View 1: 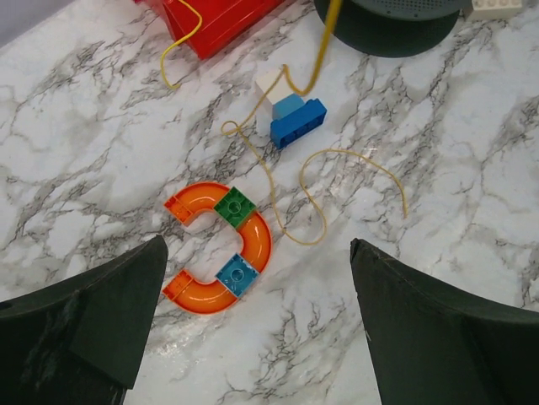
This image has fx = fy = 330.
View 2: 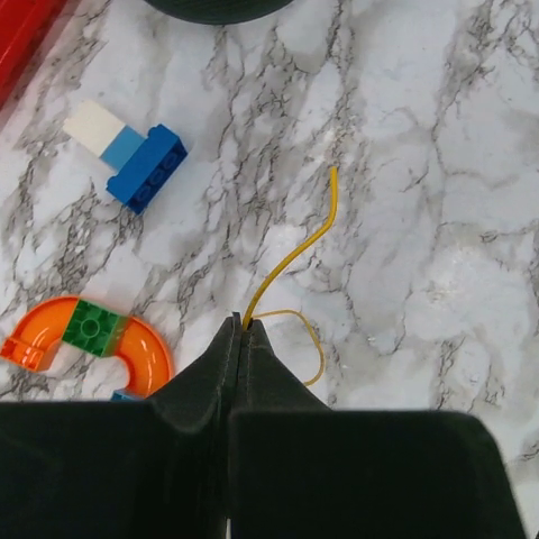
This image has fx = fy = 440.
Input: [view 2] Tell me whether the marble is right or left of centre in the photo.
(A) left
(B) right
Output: B
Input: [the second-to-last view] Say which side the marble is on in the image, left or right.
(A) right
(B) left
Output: B
